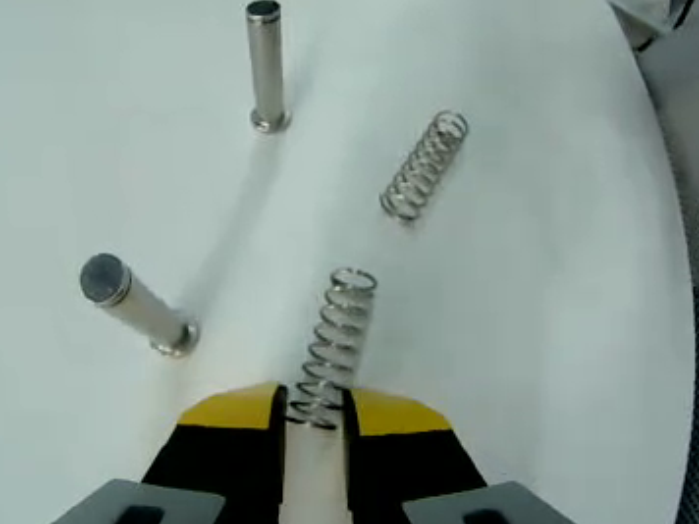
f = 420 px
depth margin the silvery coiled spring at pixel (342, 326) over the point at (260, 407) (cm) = 4.2
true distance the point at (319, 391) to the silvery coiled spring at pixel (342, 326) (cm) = 2.4
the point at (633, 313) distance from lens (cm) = 15.4
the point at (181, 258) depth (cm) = 14.1
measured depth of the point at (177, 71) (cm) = 17.4
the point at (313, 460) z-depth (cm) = 12.2
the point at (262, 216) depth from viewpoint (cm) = 15.1
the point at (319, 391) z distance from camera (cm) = 12.9
